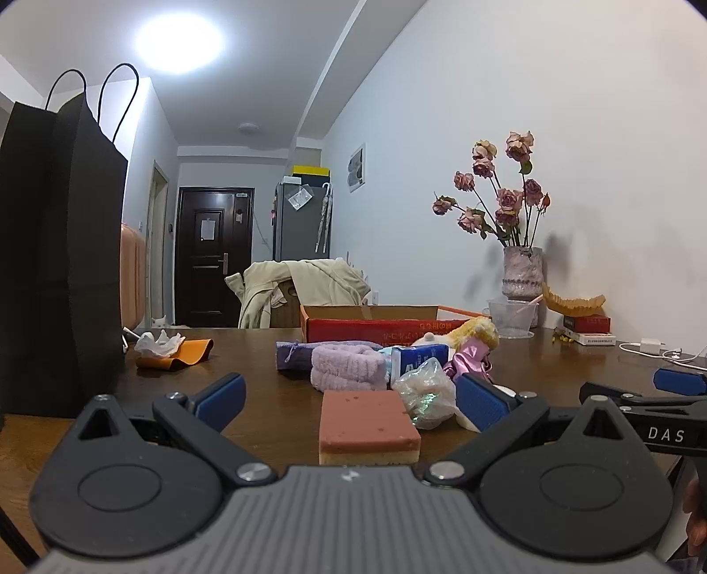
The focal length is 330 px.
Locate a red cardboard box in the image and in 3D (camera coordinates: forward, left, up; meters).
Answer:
[375, 328], at (0.507, -0.036, -0.052)

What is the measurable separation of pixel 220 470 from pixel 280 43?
2.893m

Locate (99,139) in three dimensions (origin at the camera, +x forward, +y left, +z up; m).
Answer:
(0.278, 0.307, 0.188)

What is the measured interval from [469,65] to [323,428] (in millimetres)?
1552

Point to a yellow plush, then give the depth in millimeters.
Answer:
(475,330), 433 millimeters

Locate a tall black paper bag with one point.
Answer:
(52, 265)

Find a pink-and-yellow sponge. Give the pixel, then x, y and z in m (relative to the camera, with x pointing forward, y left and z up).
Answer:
(369, 426), at (0.225, -0.012, -0.095)

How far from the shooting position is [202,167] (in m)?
4.317

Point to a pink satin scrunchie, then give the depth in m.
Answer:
(470, 358), 0.356 m

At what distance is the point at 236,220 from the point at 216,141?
1231 mm

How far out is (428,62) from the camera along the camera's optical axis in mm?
1450

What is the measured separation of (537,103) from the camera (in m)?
0.841

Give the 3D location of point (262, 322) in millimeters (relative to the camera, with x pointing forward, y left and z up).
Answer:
(1251, 349, -106)

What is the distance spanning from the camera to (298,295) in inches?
52.61

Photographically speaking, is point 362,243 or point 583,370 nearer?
point 583,370

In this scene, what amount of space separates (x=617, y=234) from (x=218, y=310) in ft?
15.611

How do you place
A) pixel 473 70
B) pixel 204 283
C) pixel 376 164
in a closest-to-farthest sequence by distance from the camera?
pixel 473 70 < pixel 376 164 < pixel 204 283

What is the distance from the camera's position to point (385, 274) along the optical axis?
6.817 feet

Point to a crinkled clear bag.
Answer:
(427, 390)

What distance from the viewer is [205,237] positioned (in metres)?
4.476

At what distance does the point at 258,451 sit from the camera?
23.6 centimetres

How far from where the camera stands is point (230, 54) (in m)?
2.088

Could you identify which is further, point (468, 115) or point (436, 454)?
point (468, 115)
